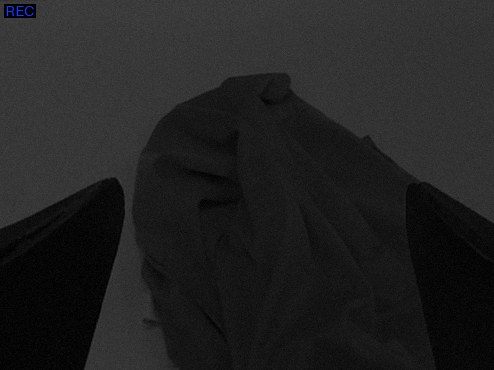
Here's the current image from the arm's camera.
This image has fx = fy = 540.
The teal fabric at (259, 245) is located 26.0 centimeters from the end effector's fingertips.
